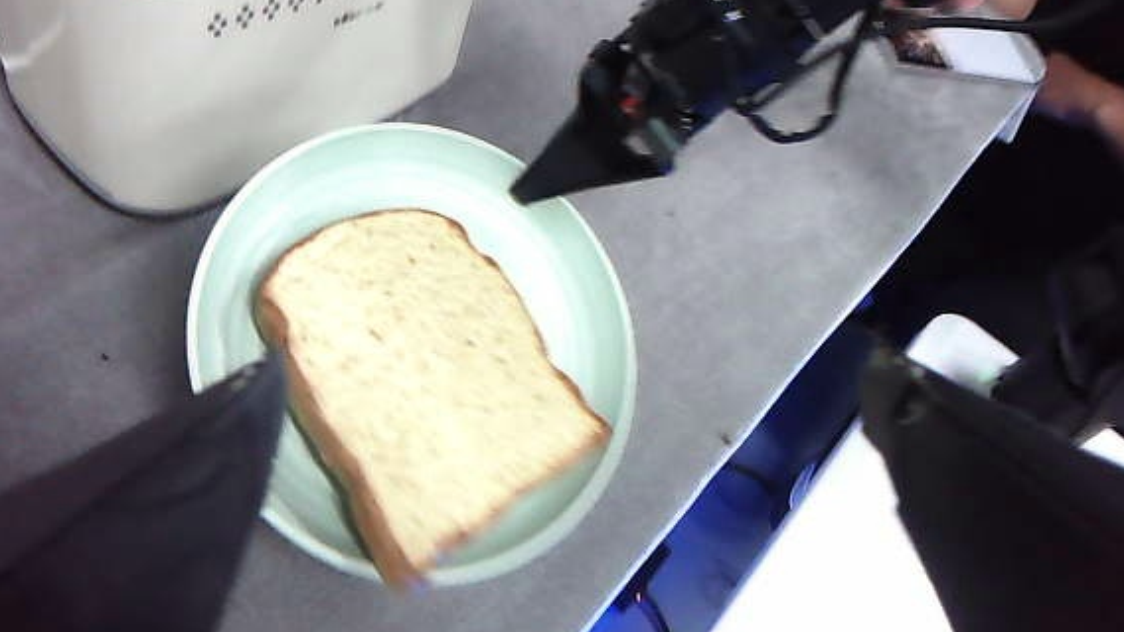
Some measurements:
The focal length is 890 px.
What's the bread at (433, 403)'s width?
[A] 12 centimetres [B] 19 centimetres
[A] 12 centimetres

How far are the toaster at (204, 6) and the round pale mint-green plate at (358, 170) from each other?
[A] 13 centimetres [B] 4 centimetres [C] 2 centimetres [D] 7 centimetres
[A] 13 centimetres

